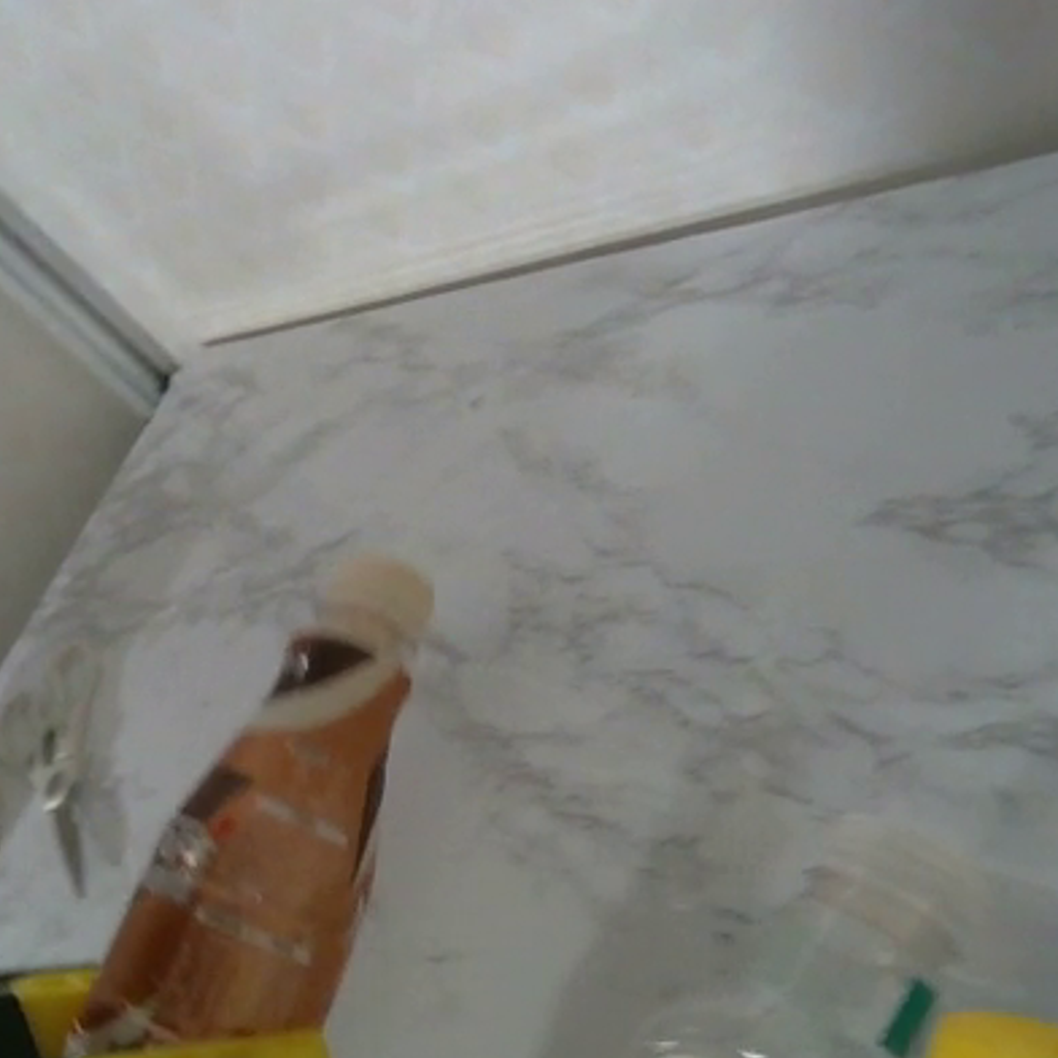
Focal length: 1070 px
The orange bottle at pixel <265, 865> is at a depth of 26.3cm.
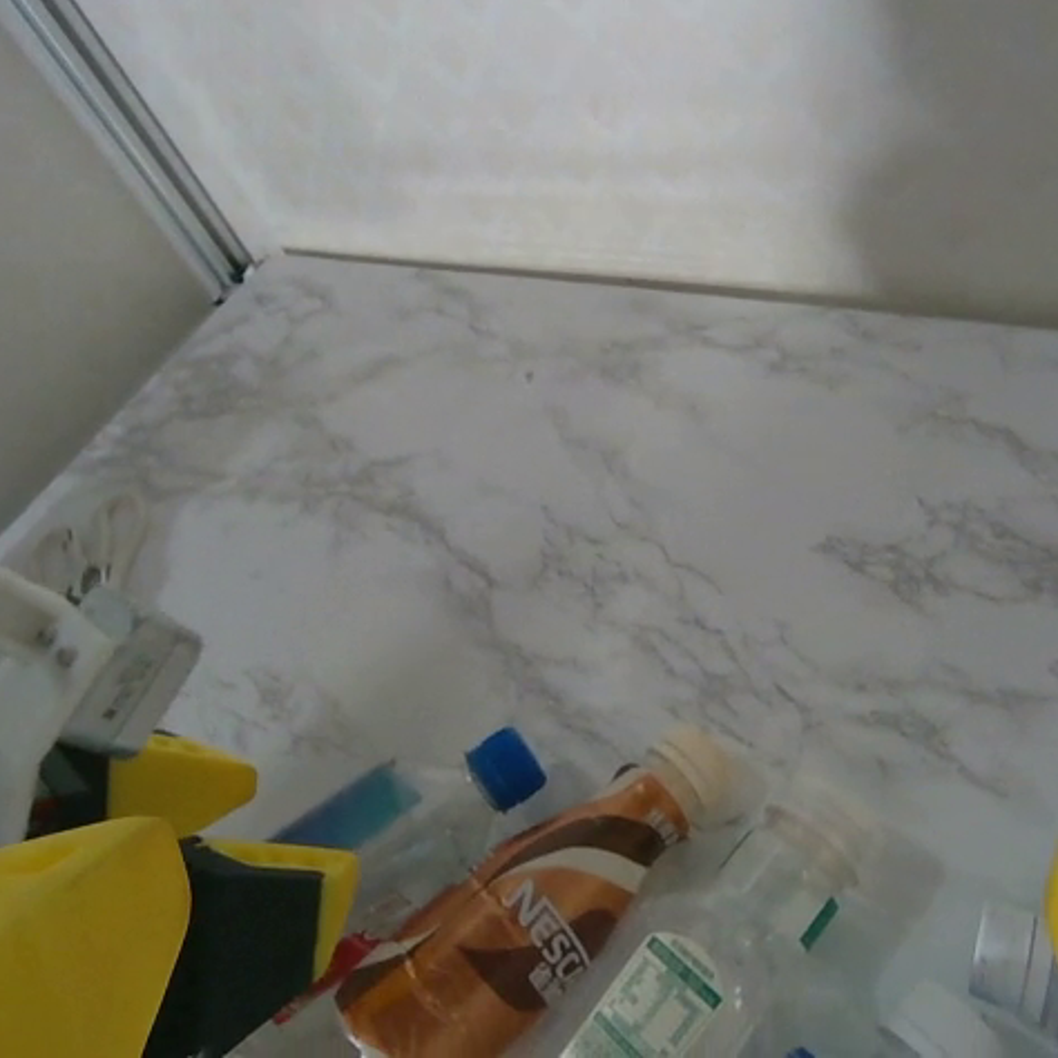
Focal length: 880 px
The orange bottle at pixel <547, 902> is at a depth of 30.4cm.
